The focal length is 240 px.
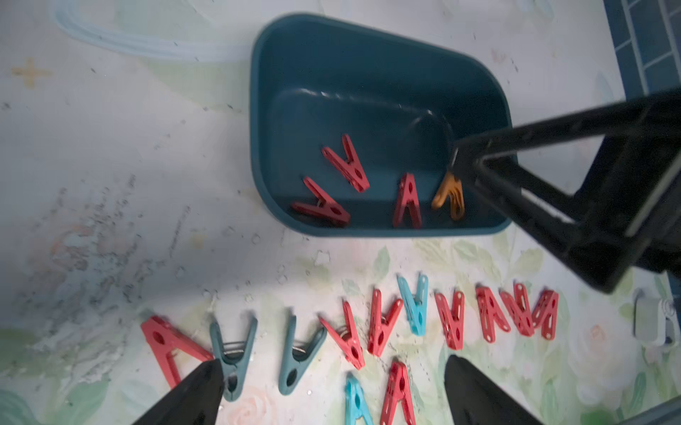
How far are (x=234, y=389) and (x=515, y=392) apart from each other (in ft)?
1.007

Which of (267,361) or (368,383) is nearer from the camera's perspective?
(267,361)

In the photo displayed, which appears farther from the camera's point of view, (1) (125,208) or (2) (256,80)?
(1) (125,208)

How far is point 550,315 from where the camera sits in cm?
29.9

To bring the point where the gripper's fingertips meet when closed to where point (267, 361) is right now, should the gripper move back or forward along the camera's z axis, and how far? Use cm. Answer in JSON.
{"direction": "forward", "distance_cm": 10.7}

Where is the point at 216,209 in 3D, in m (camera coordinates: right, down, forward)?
(-0.101, -0.014, 0.208)

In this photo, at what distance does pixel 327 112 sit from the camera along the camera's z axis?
0.813 feet

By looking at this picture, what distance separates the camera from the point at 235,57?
0.231 metres

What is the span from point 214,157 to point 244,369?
16.9 cm

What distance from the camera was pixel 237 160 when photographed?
218mm

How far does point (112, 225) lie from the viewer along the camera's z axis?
185mm

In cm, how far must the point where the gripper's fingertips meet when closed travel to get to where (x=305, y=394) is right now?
14.4

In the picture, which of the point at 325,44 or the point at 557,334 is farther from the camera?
the point at 557,334

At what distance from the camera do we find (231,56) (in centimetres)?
23.0

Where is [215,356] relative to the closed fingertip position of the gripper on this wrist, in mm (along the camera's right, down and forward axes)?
(-92, 44, 92)

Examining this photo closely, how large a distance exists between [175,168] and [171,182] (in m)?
0.012

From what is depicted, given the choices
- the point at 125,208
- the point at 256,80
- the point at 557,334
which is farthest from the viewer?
the point at 557,334

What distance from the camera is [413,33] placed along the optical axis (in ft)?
1.003

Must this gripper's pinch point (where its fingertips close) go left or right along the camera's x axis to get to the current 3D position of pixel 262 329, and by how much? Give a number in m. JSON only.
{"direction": "left", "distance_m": 0.060}

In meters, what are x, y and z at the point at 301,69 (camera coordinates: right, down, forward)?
(-0.030, -0.140, 0.227)

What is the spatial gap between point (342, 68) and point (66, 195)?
0.817 ft

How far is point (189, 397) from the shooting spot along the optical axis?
72mm

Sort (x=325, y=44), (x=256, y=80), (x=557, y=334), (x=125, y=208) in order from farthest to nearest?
(x=557, y=334) > (x=325, y=44) > (x=125, y=208) > (x=256, y=80)

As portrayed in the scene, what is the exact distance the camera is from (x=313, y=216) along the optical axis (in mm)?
227

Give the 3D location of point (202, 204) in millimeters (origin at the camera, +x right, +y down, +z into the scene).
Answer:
(-112, -18, 205)

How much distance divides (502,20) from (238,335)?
0.534 metres

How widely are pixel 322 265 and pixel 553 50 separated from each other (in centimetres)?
51.3
